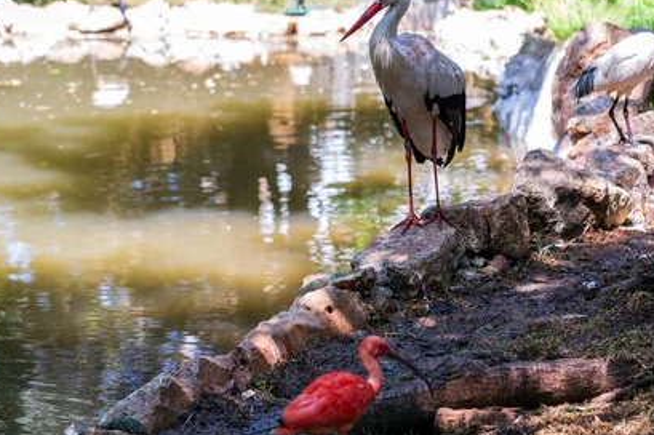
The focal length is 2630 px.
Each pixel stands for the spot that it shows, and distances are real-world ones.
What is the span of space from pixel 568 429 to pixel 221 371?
1.95m

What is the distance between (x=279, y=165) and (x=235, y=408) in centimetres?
1129

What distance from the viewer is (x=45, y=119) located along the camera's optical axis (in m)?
24.0

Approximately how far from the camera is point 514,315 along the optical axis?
1030 cm

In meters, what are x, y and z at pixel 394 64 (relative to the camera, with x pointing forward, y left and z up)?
(11.80, -0.30, 0.68)

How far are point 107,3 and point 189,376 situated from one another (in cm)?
3093

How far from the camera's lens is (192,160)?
799 inches

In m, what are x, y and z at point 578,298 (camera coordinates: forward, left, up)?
(10.52, -1.00, -0.32)

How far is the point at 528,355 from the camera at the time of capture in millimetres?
8704

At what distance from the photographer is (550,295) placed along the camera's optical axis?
1079 centimetres

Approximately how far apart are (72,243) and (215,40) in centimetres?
2062

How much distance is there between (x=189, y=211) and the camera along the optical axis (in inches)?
678

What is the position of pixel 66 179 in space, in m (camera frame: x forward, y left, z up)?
(19.24, 1.91, 0.27)

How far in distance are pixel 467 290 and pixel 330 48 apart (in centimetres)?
2368

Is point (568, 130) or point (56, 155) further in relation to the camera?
point (56, 155)

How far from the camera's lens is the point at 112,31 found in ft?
124

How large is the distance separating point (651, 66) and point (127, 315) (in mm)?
3377

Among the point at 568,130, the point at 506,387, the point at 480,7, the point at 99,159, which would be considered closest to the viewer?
the point at 506,387

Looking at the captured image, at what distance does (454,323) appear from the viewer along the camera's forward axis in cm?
1027

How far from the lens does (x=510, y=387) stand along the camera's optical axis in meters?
7.84

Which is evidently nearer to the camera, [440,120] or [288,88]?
[440,120]

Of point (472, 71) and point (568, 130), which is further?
point (472, 71)

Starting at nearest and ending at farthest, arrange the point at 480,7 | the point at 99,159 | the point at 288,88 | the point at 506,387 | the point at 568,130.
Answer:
1. the point at 506,387
2. the point at 568,130
3. the point at 99,159
4. the point at 288,88
5. the point at 480,7
